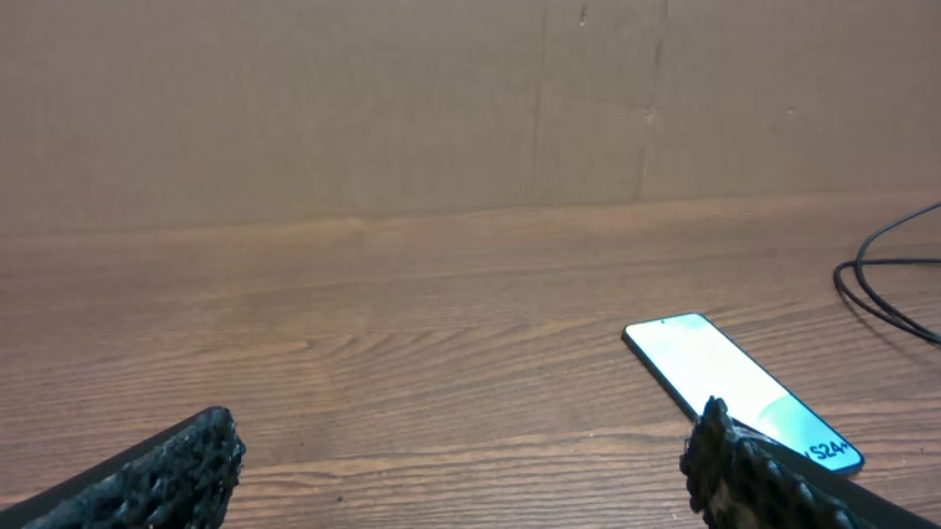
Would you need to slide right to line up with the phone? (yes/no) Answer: Yes
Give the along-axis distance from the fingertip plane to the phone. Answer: The forward offset of the phone from the gripper's fingertips along the tool axis is 21.7 centimeters.
